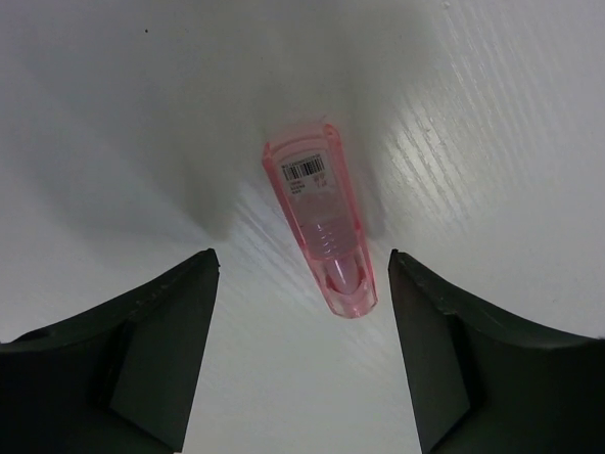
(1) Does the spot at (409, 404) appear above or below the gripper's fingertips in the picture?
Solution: The spot at (409, 404) appears below the gripper's fingertips in the picture.
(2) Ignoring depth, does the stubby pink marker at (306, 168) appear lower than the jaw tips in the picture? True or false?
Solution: False.
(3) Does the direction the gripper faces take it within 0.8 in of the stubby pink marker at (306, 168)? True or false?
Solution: False.
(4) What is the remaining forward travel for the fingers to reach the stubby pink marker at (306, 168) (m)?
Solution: Looks like 0.012 m.
